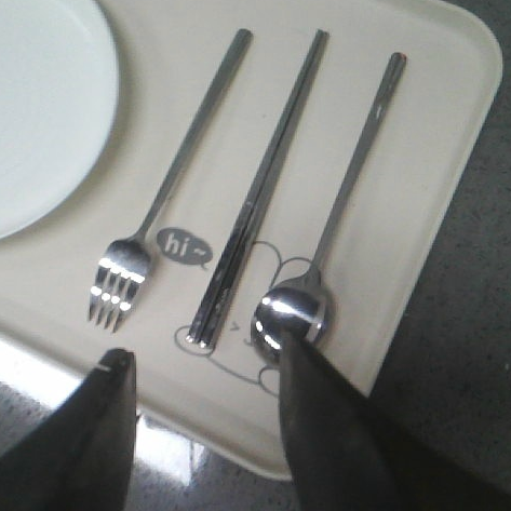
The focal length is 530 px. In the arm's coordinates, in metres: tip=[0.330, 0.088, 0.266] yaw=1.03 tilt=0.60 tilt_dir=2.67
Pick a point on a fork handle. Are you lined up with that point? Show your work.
Fork handle: pixel (229, 65)
Spot straight below the gripper: (228, 376)
Offset right in the picture: about 0.007 m
Offset up in the picture: about 0.170 m
Picture right, in the arm's axes = (cos(yaw), sin(yaw)) = (cos(1.03), sin(1.03)) = (0.515, 0.857)
Picture up, in the arm's axes = (-sin(yaw), cos(yaw)) = (-0.857, 0.515)
Move = offset right * picture right + offset up * picture up = 0.007 * (0.515, 0.857) + 0.170 * (-0.857, 0.515) = (-0.142, 0.094) m
New position = tip + move = (0.330, 0.088) + (-0.142, 0.094) = (0.188, 0.182) m
Distance to move = sqrt((-0.142)^2 + 0.094^2) = 0.170 m
Lined up (within 0.02 m)? 0.170 >= 0.02, so no
